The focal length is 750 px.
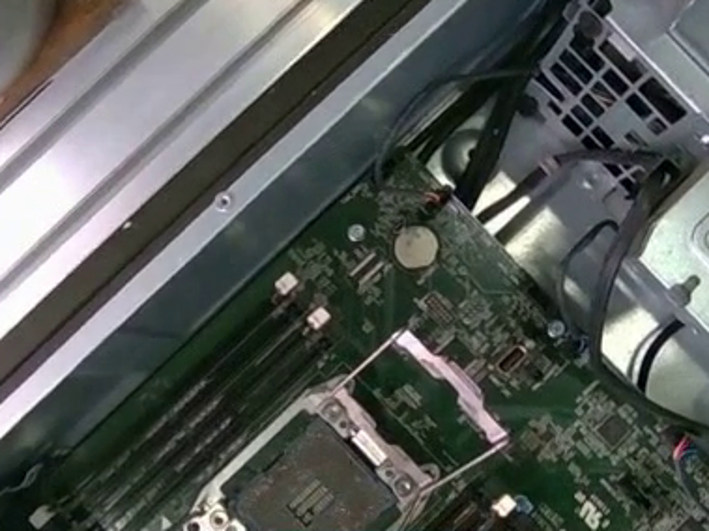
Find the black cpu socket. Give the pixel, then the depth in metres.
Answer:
(318, 485), 0.326 metres

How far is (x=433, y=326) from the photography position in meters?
0.340

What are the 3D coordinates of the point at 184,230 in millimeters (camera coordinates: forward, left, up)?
(191, 43, 9)

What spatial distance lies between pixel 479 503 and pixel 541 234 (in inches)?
5.14

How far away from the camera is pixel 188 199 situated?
0.191m

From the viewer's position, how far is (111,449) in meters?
0.325

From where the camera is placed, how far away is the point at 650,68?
27.9 centimetres

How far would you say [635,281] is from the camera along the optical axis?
1.181ft

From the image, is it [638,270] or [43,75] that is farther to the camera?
[43,75]

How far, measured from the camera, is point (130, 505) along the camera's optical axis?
321 mm

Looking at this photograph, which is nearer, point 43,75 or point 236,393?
point 236,393

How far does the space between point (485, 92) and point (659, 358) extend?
152mm

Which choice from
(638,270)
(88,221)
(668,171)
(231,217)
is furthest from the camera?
(88,221)

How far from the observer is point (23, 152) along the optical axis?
0.367m

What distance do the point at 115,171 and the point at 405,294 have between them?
0.155 m

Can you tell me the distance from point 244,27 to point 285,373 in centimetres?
17.5

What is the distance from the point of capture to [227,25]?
0.380m

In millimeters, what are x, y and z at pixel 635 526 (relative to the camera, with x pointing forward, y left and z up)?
(330, -128, -119)
